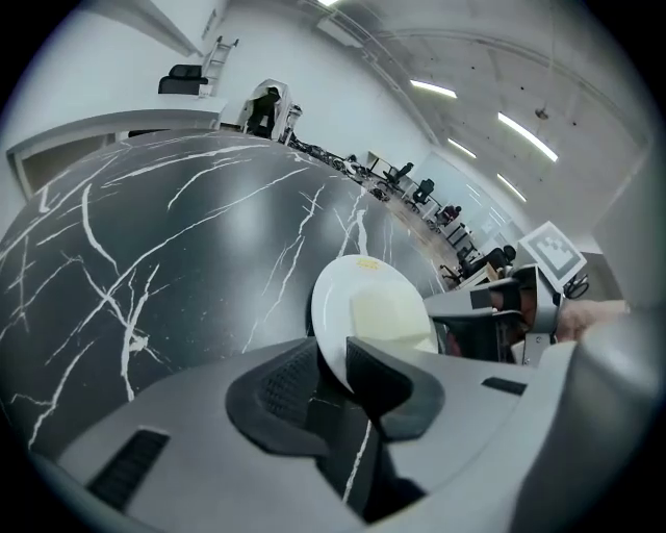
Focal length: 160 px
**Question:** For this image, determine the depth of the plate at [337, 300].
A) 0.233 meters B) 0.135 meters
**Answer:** B) 0.135 meters

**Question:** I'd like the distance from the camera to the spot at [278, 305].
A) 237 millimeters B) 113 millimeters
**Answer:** B) 113 millimeters

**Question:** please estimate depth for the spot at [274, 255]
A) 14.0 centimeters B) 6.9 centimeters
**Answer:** A) 14.0 centimeters

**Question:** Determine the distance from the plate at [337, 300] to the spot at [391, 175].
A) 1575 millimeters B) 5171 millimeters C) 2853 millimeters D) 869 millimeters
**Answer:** B) 5171 millimeters

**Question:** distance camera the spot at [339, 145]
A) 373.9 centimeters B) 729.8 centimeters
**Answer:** A) 373.9 centimeters

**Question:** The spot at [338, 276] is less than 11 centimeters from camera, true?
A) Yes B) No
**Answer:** B) No

